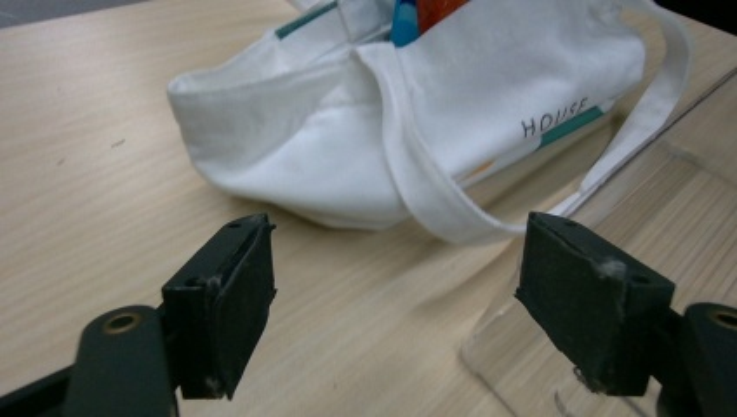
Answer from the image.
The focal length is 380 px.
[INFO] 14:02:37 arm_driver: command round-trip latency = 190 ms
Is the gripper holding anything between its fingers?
No, it's empty.
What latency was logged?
190 ms
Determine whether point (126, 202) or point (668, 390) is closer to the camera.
Point (668, 390), it seems.
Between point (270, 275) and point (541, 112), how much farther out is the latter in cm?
That's about 10.4 centimeters.
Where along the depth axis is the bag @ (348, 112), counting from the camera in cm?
Roughly 20.7 centimeters.
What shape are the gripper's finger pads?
The finger pads are blocky and roughly rectangular.
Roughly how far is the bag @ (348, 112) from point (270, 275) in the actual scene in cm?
Roughly 13.2 centimeters.
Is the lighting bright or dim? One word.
Dim
